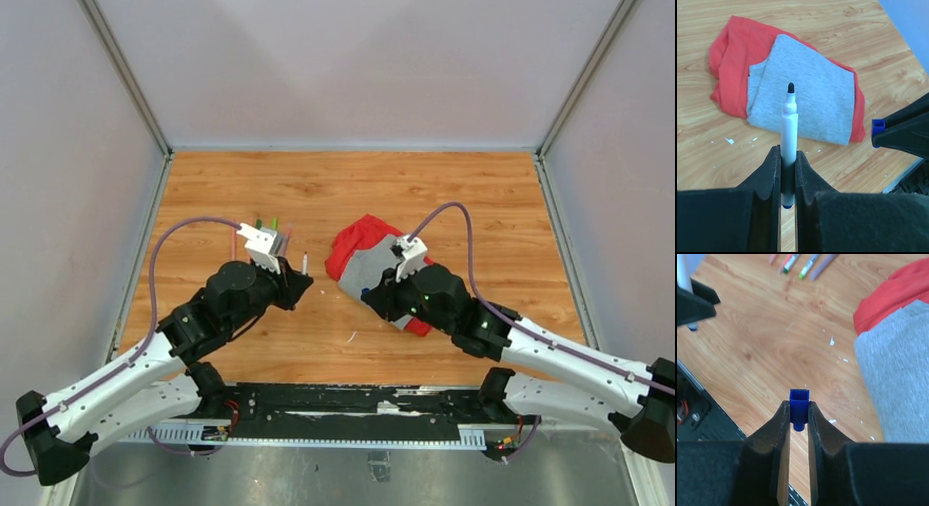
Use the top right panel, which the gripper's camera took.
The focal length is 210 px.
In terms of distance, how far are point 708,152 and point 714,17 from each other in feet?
0.895

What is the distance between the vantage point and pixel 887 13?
0.702 m

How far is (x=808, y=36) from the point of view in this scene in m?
0.491

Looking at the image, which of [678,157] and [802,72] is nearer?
[678,157]

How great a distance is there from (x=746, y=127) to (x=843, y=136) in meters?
0.183

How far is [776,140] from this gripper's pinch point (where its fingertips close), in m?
0.222

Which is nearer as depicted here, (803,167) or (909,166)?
(803,167)

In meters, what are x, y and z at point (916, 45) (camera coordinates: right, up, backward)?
(0.369, 0.260, -0.688)

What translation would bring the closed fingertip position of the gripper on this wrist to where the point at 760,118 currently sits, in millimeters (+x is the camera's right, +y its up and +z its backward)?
(-61, 32, -191)

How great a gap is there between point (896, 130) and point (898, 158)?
313mm

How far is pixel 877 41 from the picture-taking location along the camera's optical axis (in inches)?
23.63

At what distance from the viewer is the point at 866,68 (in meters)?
0.540

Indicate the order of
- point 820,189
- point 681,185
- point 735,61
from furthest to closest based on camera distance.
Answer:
point 735,61 > point 681,185 > point 820,189

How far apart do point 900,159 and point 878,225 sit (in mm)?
500

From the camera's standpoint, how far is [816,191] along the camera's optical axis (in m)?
0.077

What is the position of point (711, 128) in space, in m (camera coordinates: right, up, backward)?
(-0.149, -0.005, -0.326)

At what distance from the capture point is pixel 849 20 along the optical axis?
22.78 inches

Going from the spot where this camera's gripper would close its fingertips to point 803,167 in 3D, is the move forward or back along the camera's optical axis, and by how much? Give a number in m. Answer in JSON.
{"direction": "back", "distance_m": 0.042}

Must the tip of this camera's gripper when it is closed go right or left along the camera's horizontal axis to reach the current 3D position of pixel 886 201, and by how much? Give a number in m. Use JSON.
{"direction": "right", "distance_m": 0.024}

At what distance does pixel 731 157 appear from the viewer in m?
0.325

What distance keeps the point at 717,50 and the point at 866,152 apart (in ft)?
1.173

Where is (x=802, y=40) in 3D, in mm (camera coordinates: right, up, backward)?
(-2, 188, -452)

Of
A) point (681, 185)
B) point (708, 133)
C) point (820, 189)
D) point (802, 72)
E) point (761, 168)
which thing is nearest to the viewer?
point (820, 189)

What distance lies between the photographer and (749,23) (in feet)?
1.334

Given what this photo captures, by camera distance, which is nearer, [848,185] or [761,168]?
[761,168]

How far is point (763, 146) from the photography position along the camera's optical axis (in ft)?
1.160

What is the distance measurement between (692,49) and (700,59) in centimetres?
2.3
